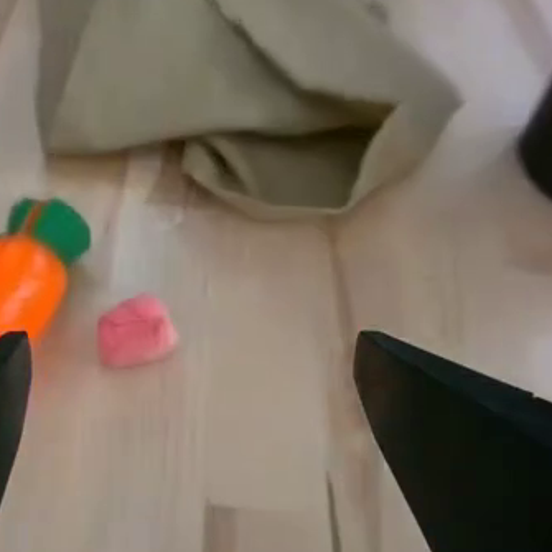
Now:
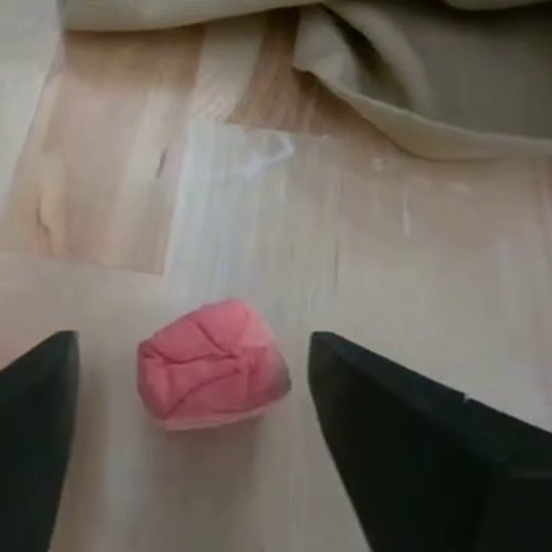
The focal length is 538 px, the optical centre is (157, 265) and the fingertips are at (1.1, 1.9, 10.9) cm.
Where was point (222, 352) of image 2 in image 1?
[141, 319]
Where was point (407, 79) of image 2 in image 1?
[243, 178]
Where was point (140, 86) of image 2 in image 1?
[94, 185]
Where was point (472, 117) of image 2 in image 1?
[276, 197]
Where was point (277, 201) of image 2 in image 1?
[174, 247]
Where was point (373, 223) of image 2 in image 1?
[228, 257]
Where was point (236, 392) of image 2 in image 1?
[148, 338]
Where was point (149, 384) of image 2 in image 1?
[104, 338]
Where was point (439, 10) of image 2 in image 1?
[258, 138]
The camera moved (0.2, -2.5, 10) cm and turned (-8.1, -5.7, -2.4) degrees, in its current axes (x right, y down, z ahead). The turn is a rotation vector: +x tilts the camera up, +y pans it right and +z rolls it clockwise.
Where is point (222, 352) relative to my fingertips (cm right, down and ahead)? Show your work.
In image 1: (141, 319)
Lens distortion: small
With the camera's turn undone = (141, 319) rotated by (8.1, 5.7, 2.4) degrees = (194, 243)
Disparity in y = 243 - 352 = -109 px
Pixels from centre = 243 - 265 = -22 px
Depth = (focal length * move down - pixels from centre * move ahead) / disparity = (538 * (-2.5) - (-22) * 10) / (-109) = (-1345 - (-220)) / (-109) = -1125 / (-109) = 10.3 cm
Right of the camera = (x - centre x) * depth / focal length = (222 - 157) * 10.3 / 538 = 1.2 cm
Down from the camera = (y - centre y) * depth / focal length = (352 - 265) * 10.3 / 538 = 1.7 cm
From the fingertips = (right, down, depth) - fingertips = (1.2, 1.7, 10.3) - (1.1, 1.9, 10.9) = (0.1, -0.2, -0.6) cm
Between the fingers? yes
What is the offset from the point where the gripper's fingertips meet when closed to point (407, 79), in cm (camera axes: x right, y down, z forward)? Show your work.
In image 1: (243, 178)
Lens distortion: small
With the camera's turn undone = (243, 178) rotated by (8.1, 5.7, 2.4) degrees = (308, 100)
Disparity in x = 308 - 407 = -99 px
Pixels from centre = 308 - 157 = 151 px
Depth = (focal length * move right - pixels from centre * move ahead) / disparity = (538 * 0.2 - 151 * 10) / (-99) = (107.6 - 1510) / (-99) = -1402.4 / (-99) = 14.2 cm
Right of the camera = (x - centre x) * depth / focal length = (407 - 157) * 14.2 / 538 = 6.6 cm
Down from the camera = (y - centre y) * depth / focal length = (79 - 265) * 14.2 / 538 = -4.9 cm
From the fingertips = (right, down, depth) - fingertips = (6.6, -4.9, 14.2) - (1.1, 1.9, 10.9) = (5.5, -6.8, 3.3) cm
Between the fingers? no
